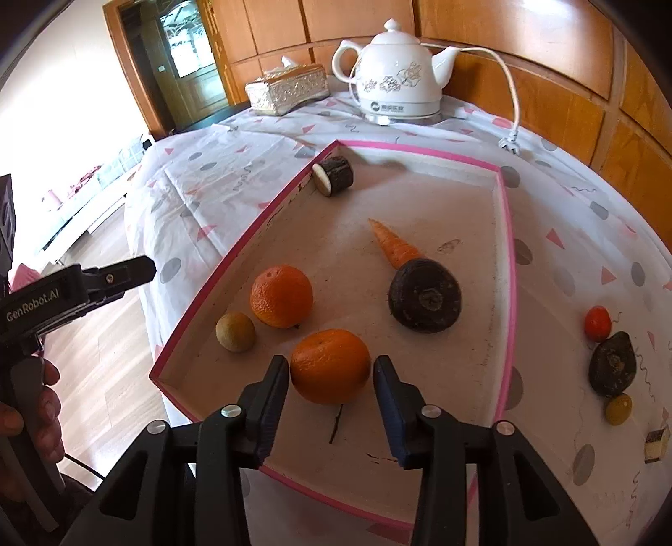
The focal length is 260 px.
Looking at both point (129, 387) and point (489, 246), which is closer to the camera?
point (489, 246)

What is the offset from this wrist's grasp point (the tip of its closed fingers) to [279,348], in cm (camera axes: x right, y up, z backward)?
(-3.4, 0.2, -3.0)

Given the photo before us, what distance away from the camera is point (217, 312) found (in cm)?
17.4

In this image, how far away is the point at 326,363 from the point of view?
0.107 meters

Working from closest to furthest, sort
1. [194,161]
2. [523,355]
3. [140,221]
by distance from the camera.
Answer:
[523,355] → [140,221] → [194,161]

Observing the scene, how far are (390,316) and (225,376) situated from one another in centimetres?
11.4

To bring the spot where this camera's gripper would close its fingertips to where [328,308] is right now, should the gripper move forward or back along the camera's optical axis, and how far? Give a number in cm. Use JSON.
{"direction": "forward", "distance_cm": 4.2}

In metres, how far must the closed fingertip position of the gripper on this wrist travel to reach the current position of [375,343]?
0.036

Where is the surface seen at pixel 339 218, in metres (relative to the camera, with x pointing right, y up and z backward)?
(0.008, 0.066, -0.221)

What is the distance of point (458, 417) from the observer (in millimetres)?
118

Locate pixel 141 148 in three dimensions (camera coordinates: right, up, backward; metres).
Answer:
(-1.516, 1.163, -1.416)

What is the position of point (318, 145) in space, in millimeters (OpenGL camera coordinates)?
(-17, 209, -322)

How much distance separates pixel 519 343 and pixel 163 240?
36.8cm

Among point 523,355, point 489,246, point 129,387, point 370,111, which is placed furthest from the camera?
point 129,387

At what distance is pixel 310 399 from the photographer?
4.48 inches

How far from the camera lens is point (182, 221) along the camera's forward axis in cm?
27.1

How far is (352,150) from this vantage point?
0.865ft

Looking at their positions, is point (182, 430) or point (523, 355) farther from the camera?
point (523, 355)

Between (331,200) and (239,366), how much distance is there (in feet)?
0.555

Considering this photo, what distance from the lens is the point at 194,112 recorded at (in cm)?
281.3

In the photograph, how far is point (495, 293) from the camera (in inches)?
6.12

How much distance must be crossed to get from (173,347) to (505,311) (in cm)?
20.7

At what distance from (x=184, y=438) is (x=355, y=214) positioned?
0.680 ft

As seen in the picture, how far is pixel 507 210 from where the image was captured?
0.540ft

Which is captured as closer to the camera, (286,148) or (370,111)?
(286,148)

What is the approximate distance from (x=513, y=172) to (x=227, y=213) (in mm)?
334

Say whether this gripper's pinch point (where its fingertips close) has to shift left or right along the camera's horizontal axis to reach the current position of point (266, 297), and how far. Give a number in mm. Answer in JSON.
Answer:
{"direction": "left", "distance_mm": 37}
